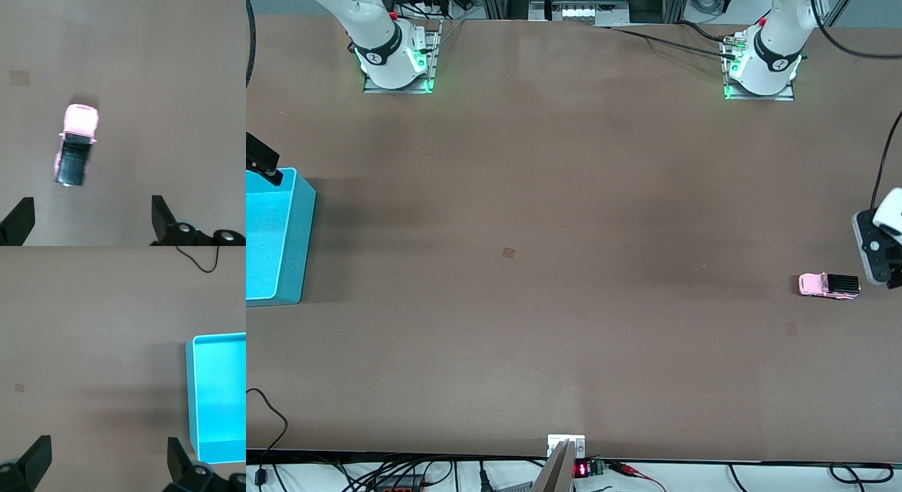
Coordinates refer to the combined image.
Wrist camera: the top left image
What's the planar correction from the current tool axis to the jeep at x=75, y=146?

Left by 37 mm / up by 17 mm

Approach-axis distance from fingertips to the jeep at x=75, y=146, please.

140 mm

